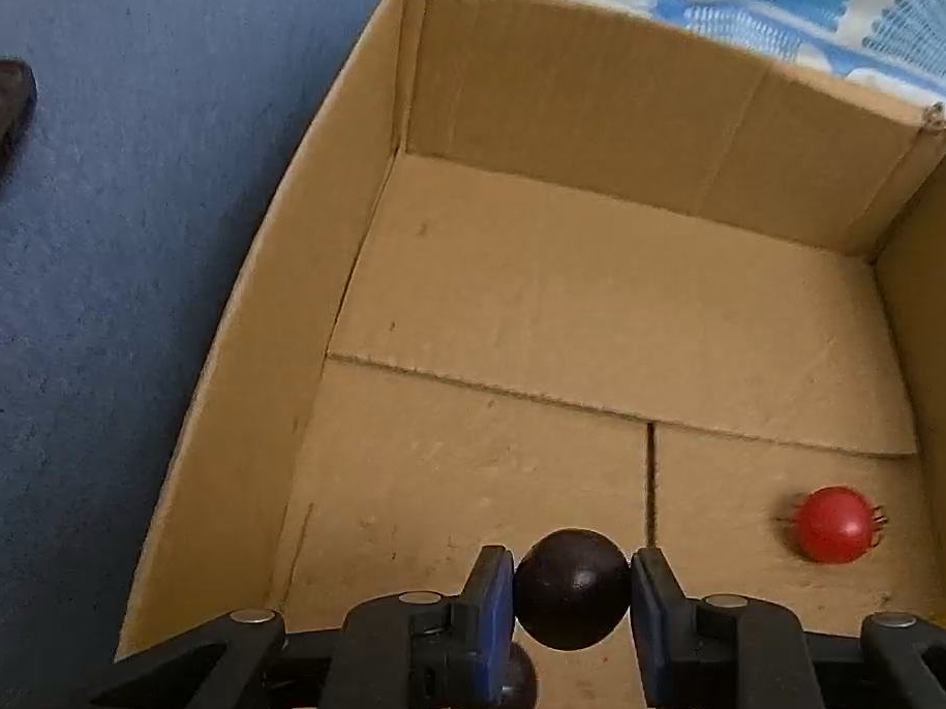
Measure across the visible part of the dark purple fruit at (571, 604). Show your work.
True size ≈ 2.4 cm
Endpoints: (570, 650), (575, 528)
Size in the image = √((575 − 570)² + (650 − 528)²) = 122 px
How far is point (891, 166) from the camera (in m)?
0.35
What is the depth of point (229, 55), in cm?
23.9
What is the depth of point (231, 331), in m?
0.17
